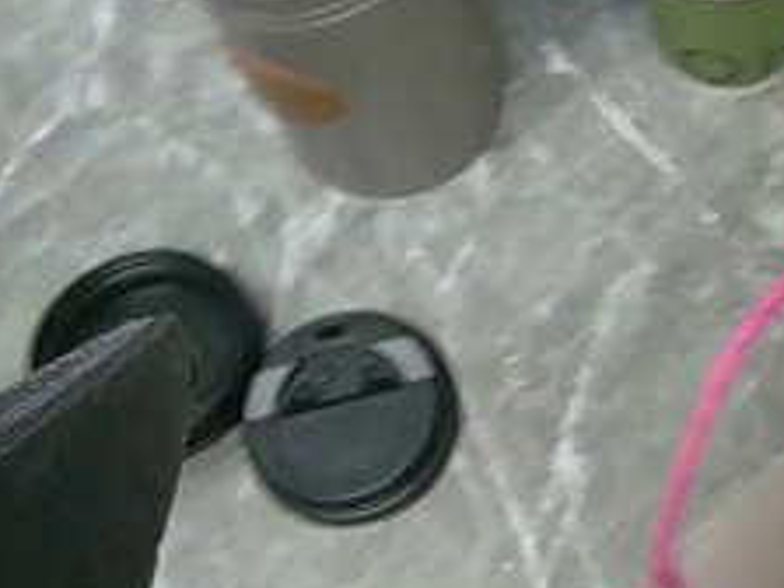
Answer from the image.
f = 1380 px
Prompt: From where this photo was taken, how far away is the lid at pixel (348,411)?
a. 554 millimeters b. 243 millimeters c. 161 millimeters d. 367 millimeters
Response: a

Prompt: Is the lid at pixel (348,411)'s width bigger than 100 millimeters?
a. Yes b. No
Response: b

